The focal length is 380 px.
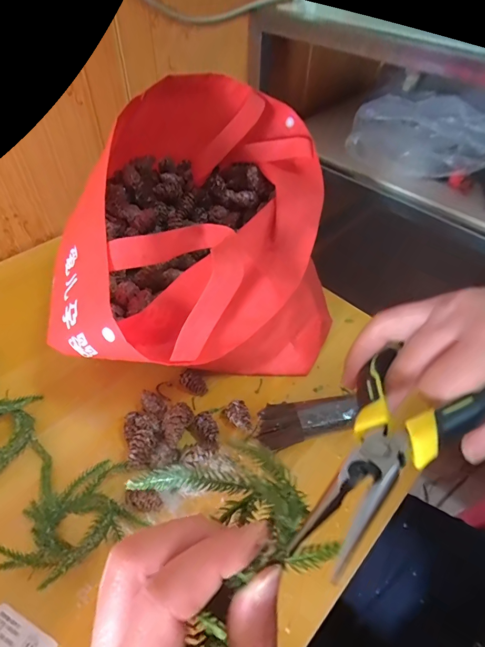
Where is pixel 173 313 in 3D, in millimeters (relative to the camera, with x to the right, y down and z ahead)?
(-60, -9, 331)

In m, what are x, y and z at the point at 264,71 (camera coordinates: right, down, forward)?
(0.042, -0.481, 0.728)

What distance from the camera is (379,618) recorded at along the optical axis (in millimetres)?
353

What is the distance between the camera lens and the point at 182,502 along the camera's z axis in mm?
353

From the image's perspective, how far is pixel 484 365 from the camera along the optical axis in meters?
0.177

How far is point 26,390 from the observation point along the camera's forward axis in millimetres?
423

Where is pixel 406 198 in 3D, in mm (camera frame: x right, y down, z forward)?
(269, -205, 625)

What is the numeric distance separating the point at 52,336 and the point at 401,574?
0.390 m

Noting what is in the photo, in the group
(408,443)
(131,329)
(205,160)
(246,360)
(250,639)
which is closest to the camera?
(250,639)

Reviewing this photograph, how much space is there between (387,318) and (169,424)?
230 millimetres

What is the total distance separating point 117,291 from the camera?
37.1 cm

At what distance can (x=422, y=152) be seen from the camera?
0.639m

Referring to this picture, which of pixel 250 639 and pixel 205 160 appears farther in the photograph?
pixel 205 160

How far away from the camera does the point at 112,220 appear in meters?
0.445

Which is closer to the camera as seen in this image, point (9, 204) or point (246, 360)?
point (246, 360)

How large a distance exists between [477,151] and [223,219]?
1.414 ft

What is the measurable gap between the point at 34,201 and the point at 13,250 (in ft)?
0.275

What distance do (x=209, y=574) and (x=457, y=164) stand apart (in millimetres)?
682

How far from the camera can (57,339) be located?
0.329 m

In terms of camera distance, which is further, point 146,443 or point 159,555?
point 146,443

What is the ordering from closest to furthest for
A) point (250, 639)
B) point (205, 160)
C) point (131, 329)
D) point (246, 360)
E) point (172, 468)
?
point (250, 639), point (131, 329), point (172, 468), point (246, 360), point (205, 160)

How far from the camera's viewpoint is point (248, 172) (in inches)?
19.59
